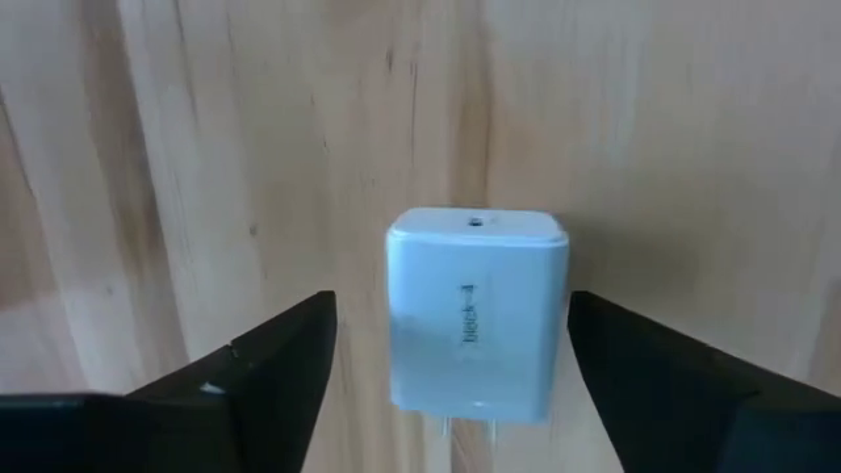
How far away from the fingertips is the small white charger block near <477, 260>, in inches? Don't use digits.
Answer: one inch
